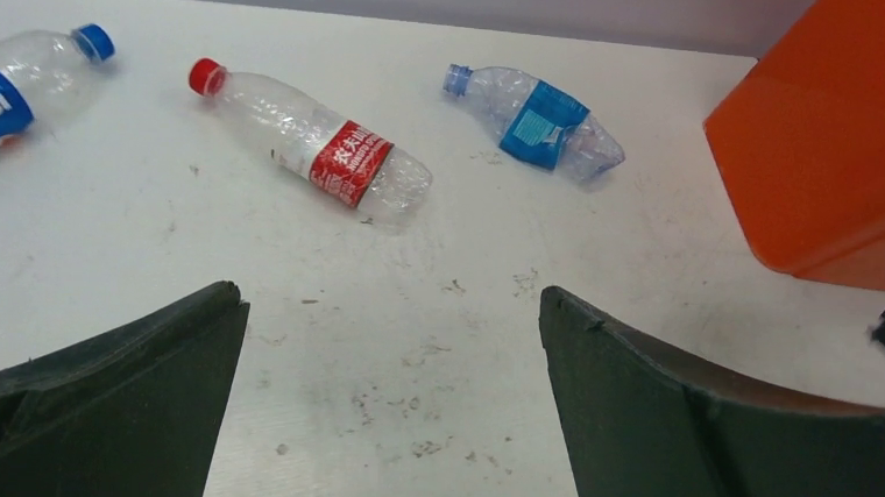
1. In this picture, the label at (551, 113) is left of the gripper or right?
right
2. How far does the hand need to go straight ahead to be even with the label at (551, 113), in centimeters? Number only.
35.7
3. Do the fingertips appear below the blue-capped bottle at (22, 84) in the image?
yes
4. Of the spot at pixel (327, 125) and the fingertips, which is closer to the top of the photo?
the spot at pixel (327, 125)
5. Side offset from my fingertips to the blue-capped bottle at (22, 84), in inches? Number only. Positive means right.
-11.5
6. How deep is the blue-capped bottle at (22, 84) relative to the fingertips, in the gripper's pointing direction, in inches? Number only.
9.8
